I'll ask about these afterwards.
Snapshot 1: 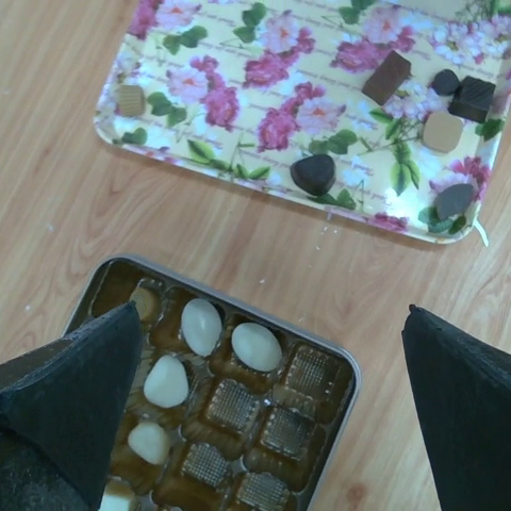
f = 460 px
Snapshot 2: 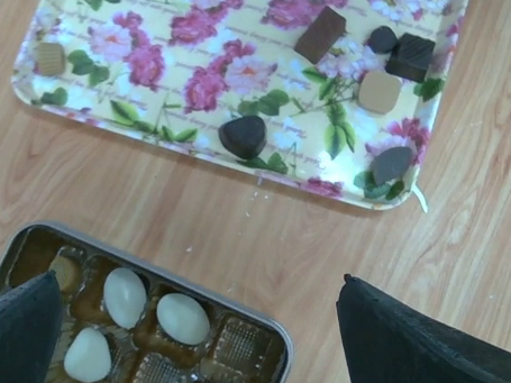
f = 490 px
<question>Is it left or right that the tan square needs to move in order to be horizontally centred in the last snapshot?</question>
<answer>left</answer>
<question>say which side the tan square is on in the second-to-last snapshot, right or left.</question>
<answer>right</answer>
